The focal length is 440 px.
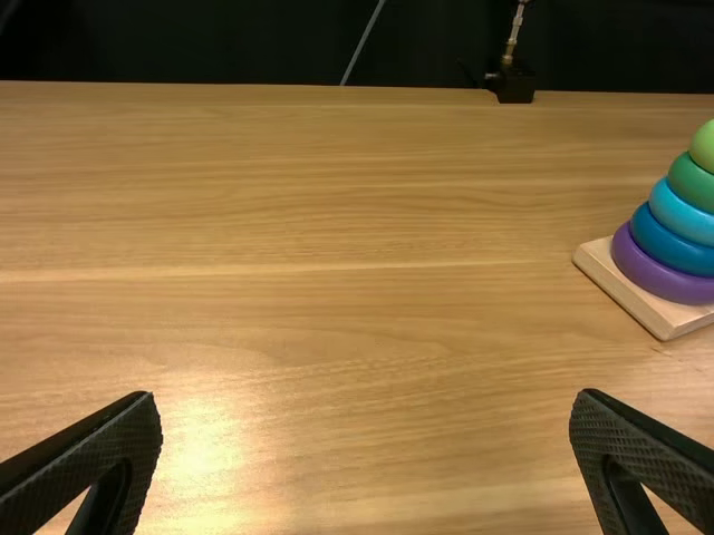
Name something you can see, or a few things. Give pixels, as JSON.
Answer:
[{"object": "purple ring", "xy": [661, 271]}]

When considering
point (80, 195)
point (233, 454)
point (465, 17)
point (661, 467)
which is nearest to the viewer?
point (661, 467)

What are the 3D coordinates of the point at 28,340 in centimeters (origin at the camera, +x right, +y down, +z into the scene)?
(-19.4, 4.4, 25.3)

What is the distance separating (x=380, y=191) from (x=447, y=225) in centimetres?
7.1

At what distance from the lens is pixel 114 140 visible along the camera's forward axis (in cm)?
43.5

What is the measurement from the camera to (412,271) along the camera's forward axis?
316 millimetres

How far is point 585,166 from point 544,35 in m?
0.31

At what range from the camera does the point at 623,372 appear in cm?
25.8

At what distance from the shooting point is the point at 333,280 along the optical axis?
304mm

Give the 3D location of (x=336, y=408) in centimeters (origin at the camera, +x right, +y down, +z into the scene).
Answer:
(-1.3, 7.6, 23.1)

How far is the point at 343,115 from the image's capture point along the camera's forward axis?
509 millimetres

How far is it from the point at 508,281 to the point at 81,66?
24.39 inches

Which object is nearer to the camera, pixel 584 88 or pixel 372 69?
pixel 372 69

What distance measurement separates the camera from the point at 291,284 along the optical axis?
299 mm

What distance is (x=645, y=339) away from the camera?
27.9cm

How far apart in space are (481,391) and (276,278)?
0.500 ft

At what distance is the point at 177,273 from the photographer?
0.30 meters

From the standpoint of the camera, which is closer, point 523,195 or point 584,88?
point 523,195
